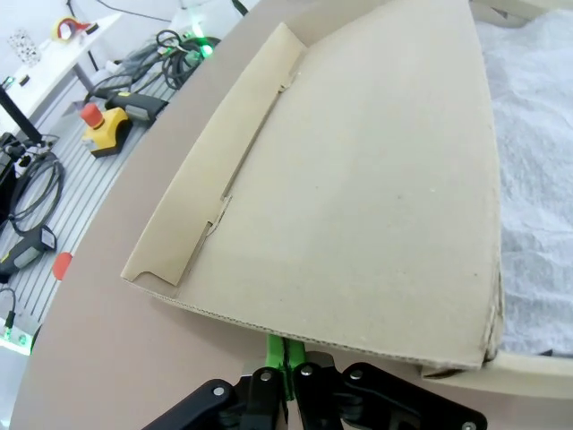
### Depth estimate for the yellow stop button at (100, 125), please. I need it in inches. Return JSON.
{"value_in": 21.5}

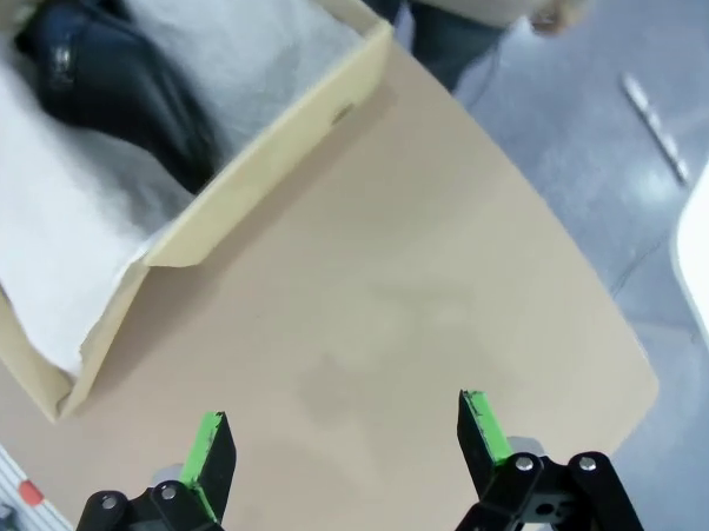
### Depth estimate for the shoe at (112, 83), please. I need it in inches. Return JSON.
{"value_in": 9.8}

